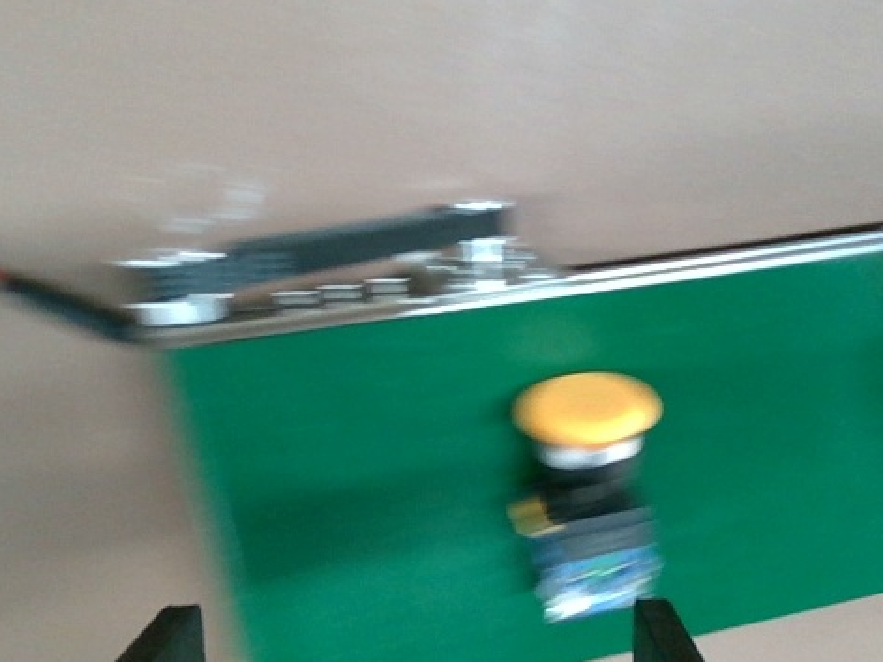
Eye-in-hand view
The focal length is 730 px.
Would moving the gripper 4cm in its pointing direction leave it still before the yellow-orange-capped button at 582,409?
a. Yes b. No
a
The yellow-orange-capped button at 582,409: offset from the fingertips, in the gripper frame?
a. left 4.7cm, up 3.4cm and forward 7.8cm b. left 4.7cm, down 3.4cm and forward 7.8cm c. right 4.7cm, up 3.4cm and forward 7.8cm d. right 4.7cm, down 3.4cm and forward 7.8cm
c
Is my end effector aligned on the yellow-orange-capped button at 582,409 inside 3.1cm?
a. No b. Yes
a
